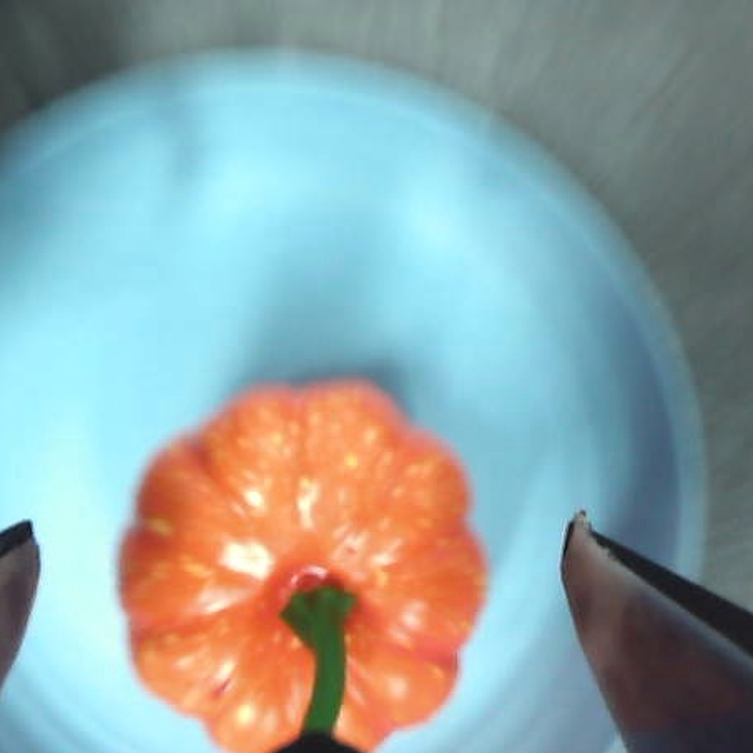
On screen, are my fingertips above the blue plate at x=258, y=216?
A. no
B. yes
A.

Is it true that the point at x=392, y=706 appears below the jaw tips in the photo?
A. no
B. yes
B.

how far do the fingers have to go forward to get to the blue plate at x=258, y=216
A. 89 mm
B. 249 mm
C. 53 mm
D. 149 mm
A.

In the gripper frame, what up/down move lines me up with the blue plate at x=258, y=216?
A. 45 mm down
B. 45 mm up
B.

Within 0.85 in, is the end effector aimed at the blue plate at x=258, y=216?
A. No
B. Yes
A.

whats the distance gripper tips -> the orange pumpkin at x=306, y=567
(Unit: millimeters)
11 mm.

